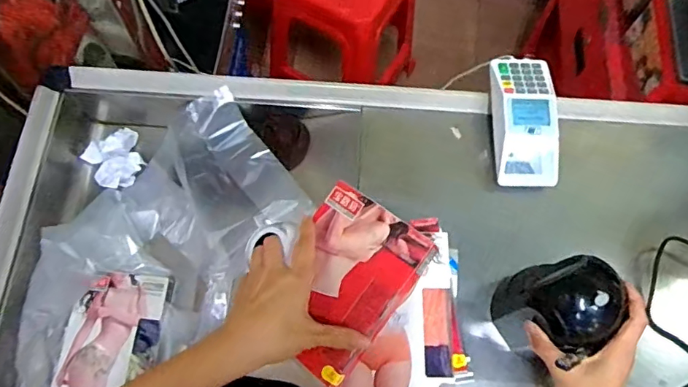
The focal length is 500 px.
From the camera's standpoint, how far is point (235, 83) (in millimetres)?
713

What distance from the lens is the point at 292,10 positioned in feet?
4.107

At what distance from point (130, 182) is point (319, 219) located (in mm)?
363

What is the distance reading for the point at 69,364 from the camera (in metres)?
0.610

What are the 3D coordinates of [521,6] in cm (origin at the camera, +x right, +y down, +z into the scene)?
(61.1, -64.2, 177.0)

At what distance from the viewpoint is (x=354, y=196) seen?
0.495m

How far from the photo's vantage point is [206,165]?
0.710m

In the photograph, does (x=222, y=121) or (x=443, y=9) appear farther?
(x=443, y=9)

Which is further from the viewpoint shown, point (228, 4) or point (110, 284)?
point (228, 4)

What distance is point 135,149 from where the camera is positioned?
75.8cm

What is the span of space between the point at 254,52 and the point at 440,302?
121.6cm

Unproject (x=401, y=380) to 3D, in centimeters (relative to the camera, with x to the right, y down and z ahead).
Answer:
(5.4, 17.6, 46.7)

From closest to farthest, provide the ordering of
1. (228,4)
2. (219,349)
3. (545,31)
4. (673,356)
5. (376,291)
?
(219,349), (376,291), (673,356), (228,4), (545,31)

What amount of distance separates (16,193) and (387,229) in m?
0.475

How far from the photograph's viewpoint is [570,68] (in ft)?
3.790

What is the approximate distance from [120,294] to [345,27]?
88.2cm

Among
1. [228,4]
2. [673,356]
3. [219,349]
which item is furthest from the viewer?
[228,4]

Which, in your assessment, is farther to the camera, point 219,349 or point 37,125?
point 37,125

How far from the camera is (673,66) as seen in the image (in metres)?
0.786

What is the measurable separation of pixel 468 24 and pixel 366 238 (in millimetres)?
1315

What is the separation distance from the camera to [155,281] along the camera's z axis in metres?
0.663

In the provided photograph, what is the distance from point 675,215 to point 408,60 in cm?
102.7

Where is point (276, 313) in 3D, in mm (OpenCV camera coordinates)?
(-57, 100, 415)
